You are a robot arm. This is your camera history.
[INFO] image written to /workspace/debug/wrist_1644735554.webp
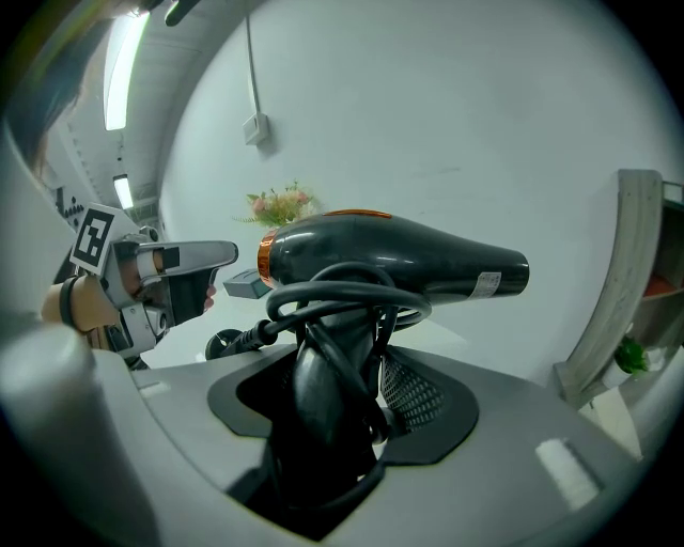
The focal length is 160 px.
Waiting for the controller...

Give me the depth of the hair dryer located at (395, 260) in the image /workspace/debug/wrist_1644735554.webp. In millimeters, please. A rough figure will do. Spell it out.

One hundred one millimetres.

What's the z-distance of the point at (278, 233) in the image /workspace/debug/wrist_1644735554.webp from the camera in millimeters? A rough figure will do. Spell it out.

One hundred twenty-two millimetres.

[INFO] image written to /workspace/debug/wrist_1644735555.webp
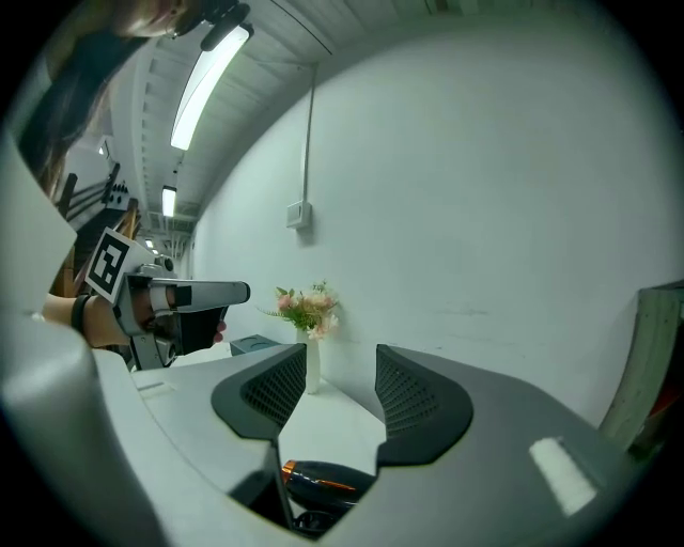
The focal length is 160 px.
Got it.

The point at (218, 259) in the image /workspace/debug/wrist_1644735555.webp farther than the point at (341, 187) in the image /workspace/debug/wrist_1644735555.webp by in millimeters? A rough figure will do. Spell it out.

Seven hundred eighty millimetres.

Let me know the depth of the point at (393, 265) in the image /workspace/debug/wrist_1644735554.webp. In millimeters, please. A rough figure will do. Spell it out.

One hundred one millimetres.

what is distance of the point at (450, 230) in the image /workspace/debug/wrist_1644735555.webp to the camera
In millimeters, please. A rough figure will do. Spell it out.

Three hundred fourteen millimetres.

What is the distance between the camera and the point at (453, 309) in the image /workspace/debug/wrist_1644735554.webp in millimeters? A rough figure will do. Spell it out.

Three hundred seventy-one millimetres.

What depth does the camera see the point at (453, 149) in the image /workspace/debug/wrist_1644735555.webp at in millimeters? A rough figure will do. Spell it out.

Two hundred ninety-eight millimetres.

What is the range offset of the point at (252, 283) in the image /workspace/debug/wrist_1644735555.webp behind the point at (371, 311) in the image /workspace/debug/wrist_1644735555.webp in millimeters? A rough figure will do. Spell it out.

Three hundred ninety-four millimetres.

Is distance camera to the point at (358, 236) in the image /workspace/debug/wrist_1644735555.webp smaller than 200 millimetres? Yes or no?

No.

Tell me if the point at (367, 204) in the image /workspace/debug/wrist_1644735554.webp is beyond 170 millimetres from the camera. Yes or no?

Yes.

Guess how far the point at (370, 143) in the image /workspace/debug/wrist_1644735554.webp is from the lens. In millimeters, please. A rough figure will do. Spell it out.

Three hundred sixteen millimetres.

